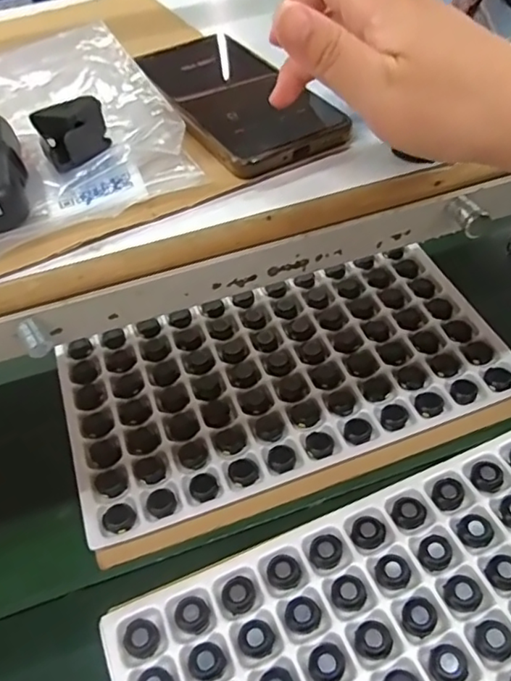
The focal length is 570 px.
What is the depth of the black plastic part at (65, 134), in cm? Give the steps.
Edge pixels: (42, 147), (104, 120)
True size across the line of sight ≈ 3.9 cm
Apparent size = √((104 - 42)² + (147 - 120)²) = 68 px
Distance from the camera = focal length · true size / apparent size = 570 · 3.9 / 68 = 32.7 cm
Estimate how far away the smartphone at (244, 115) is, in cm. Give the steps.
Edge pixels: (150, 53), (311, 160)
True size across the line of sight ≈ 12.1 cm
Apparent size = √((311 - 150)² + (160 - 53)²) = 193 px
Distance from the camera = focal length · true size / apparent size = 570 · 12.1 / 193 = 35.7 cm
